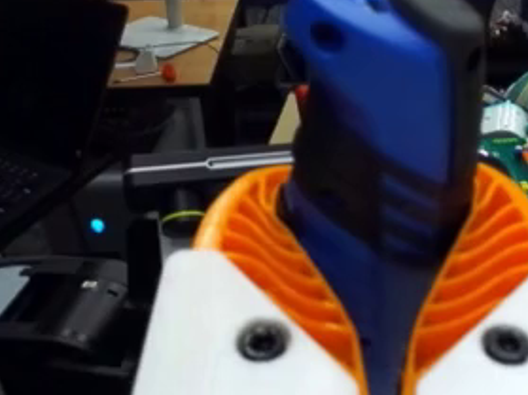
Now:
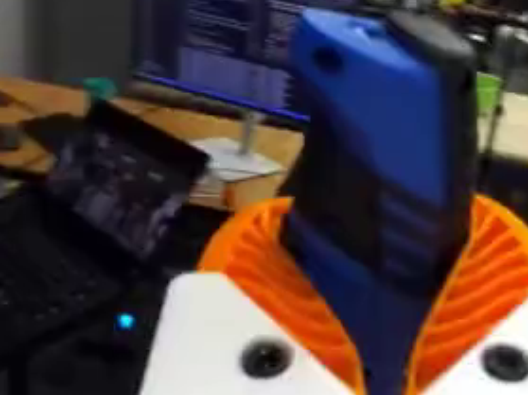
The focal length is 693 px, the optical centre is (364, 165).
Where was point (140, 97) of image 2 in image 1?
hidden
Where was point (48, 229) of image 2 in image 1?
out of view
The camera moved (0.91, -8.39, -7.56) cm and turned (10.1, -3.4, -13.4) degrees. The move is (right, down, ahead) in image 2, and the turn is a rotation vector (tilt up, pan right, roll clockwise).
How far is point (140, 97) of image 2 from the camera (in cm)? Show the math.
Match in image 1: hidden, so can't triangulate
Depth ≈ 207.3 cm
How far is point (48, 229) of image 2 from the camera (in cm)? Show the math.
Match in image 1: out of view, so can't triangulate
Depth ≈ 100.8 cm
